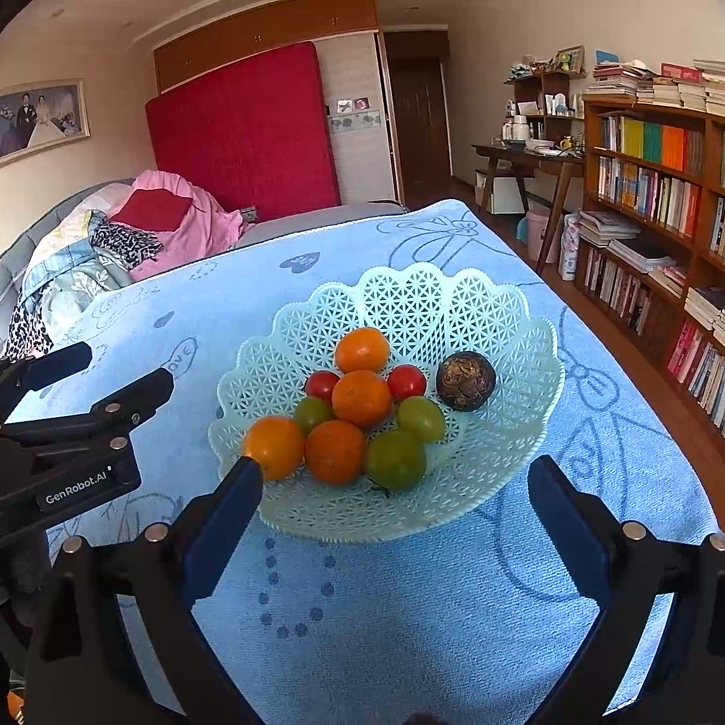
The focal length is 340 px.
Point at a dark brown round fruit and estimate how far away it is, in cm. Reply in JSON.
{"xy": [465, 376], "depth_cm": 21.0}
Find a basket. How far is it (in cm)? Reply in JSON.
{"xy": [431, 315], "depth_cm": 27.0}
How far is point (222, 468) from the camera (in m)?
0.165
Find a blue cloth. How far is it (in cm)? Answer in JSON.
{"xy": [459, 620], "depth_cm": 12.9}
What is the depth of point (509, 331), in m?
0.222
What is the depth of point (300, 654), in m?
0.123
